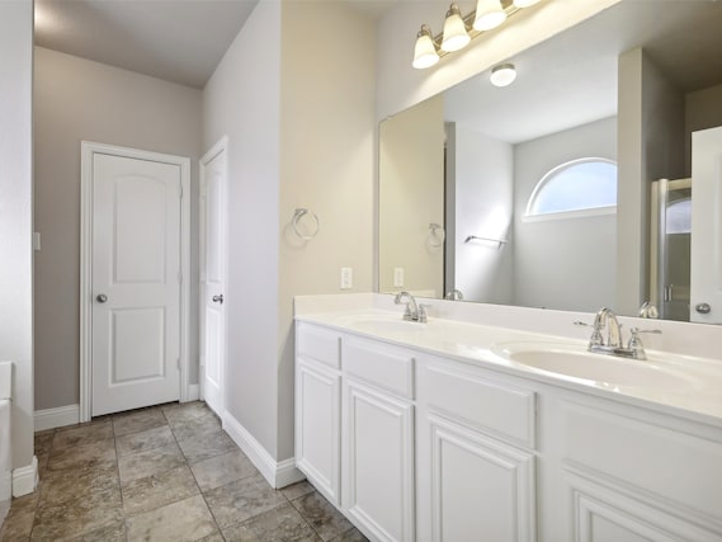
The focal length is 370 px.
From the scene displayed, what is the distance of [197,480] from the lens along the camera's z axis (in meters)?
2.00

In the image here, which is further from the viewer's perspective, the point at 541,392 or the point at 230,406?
the point at 230,406

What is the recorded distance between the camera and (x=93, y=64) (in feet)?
9.18

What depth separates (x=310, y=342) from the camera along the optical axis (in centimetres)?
185

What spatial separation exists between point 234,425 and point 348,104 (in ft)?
7.09

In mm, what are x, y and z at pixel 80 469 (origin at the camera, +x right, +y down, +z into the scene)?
(-1592, 1123, 2099)

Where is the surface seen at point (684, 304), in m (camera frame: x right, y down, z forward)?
(0.99, 0.10, 1.15)

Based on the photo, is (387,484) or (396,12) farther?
(396,12)

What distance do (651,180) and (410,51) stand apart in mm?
1426

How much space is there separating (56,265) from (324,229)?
2074 millimetres

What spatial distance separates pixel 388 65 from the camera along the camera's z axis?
221cm

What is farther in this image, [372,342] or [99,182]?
[99,182]

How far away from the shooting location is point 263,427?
6.90ft

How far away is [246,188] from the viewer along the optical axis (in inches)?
91.4

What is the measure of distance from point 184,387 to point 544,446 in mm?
3013

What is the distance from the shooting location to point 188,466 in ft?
7.01

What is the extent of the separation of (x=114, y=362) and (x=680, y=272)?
3443 mm

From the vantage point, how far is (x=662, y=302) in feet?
3.90

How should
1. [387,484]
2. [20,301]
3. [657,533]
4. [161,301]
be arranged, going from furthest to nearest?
[161,301] > [20,301] > [387,484] > [657,533]

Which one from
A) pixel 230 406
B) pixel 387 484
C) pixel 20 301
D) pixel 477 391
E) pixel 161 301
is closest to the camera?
pixel 477 391

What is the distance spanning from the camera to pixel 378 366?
1.44 m

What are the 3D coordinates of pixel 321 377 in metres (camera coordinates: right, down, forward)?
(-0.19, 0.50, 1.76)

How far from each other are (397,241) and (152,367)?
2303 millimetres
